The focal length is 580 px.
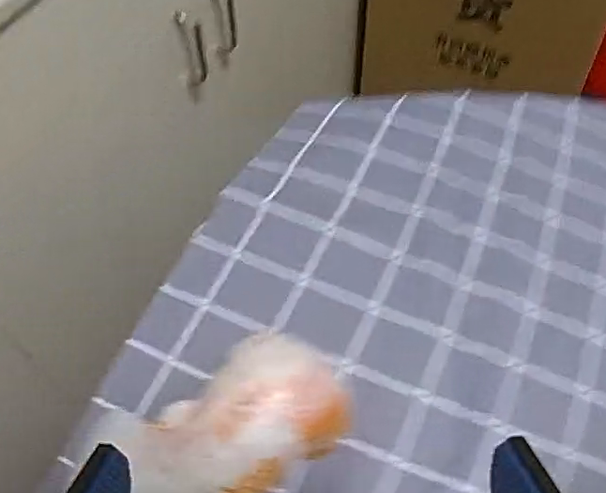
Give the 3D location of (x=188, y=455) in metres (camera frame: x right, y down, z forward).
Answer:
(-0.043, 0.078, 0.203)

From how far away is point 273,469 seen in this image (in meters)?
0.206

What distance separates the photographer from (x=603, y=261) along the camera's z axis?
0.302m

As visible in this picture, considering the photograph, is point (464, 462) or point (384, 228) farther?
point (384, 228)

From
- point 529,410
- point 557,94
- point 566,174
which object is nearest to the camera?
point 529,410

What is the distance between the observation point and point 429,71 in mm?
1121

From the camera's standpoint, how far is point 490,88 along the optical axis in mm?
1084

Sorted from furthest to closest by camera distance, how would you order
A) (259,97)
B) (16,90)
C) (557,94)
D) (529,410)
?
(557,94) > (259,97) > (16,90) > (529,410)

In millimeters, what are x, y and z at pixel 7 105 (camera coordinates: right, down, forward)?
(-232, -115, 405)

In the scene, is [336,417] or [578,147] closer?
[336,417]

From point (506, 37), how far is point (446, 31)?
0.381 feet

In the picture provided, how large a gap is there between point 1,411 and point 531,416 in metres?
0.492

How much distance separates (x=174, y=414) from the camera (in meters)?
0.222

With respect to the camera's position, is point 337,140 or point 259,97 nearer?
point 337,140

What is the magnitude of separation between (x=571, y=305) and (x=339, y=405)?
14.8cm

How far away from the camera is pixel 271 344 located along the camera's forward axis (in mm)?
224

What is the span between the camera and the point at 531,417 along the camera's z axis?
0.250m

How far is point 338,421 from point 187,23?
506 millimetres

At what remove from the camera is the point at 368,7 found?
3.517 ft

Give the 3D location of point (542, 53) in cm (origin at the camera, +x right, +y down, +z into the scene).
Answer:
(44.5, -36.8, 97.7)

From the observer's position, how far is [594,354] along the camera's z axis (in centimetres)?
26.8

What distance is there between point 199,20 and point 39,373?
0.422 metres

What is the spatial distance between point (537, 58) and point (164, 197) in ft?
2.428
